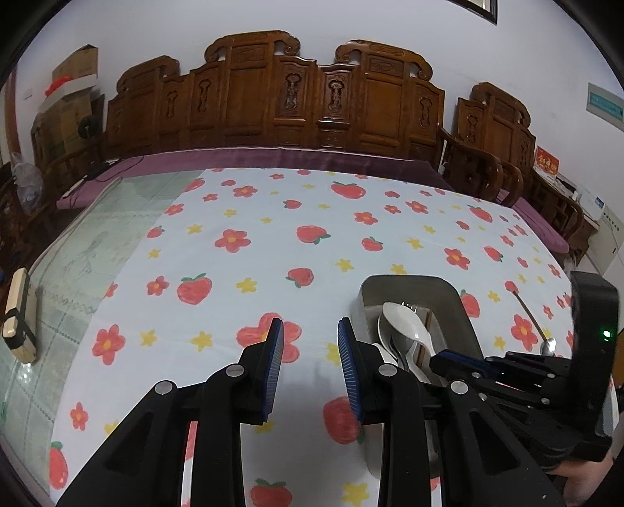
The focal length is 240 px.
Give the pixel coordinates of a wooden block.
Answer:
[19,312]

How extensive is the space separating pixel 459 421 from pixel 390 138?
4.242 feet

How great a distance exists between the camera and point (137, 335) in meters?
0.226

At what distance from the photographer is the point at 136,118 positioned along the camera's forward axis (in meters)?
0.979

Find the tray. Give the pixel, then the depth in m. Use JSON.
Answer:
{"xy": [410, 282], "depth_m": 0.259}

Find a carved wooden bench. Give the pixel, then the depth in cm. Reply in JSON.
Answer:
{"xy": [293, 97], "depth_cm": 99.2}

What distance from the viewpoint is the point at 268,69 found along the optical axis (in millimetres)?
907

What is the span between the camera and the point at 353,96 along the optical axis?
3.212 feet

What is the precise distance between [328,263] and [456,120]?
1335 millimetres

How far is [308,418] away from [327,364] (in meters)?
0.061

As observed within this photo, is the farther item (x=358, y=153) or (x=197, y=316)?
(x=358, y=153)

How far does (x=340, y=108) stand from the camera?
3.328 feet

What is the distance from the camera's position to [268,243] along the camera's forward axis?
364 mm

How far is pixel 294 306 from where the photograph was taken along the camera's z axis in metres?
0.282

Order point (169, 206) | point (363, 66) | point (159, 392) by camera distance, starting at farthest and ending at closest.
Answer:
point (363, 66) → point (169, 206) → point (159, 392)

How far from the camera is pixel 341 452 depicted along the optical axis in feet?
0.539

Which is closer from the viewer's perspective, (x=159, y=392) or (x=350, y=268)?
(x=159, y=392)

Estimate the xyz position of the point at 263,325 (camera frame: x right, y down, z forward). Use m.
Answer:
(-0.054, 0.067, 0.260)

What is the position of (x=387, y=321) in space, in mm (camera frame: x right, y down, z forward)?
(79, 59, 236)

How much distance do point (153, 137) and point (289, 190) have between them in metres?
1.215
